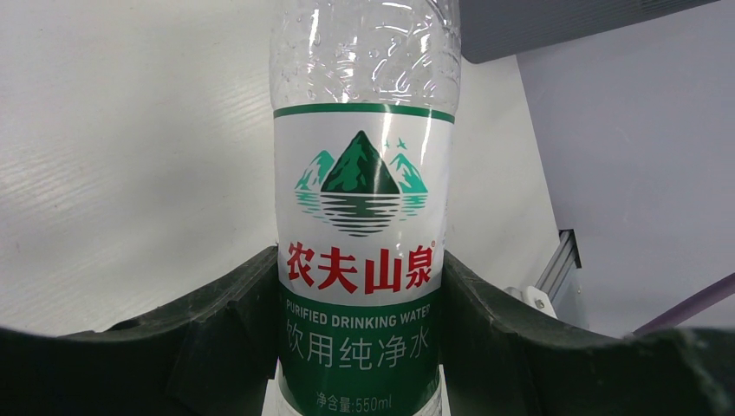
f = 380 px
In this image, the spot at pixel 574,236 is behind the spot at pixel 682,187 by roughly 6 inches.
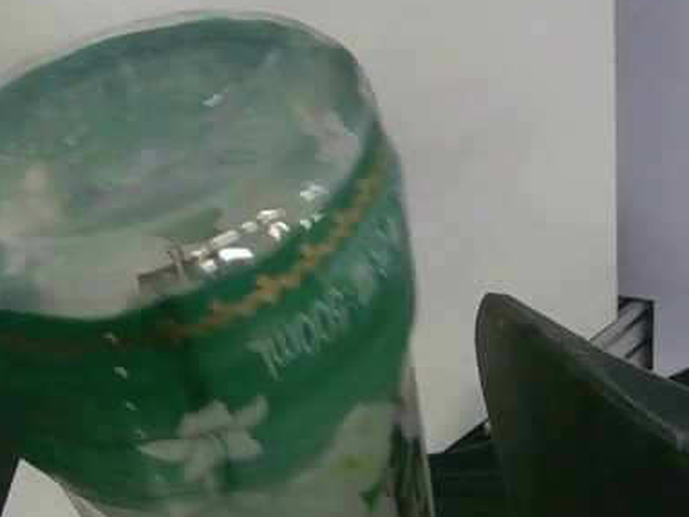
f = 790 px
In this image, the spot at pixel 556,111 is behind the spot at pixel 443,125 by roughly 4 inches.
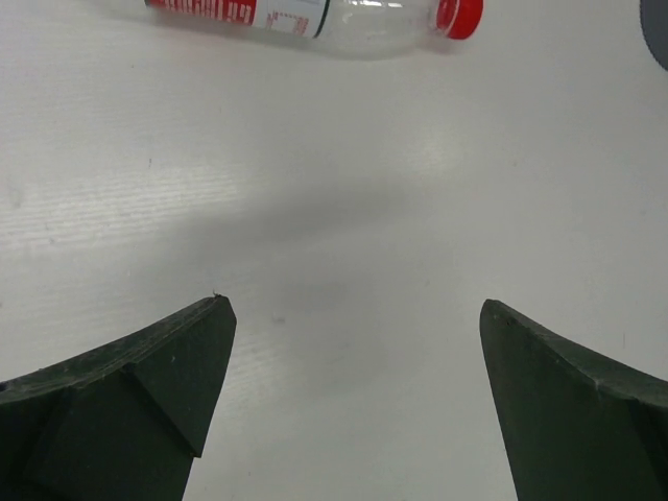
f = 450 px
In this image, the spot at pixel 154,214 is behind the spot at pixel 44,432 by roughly 8 inches.
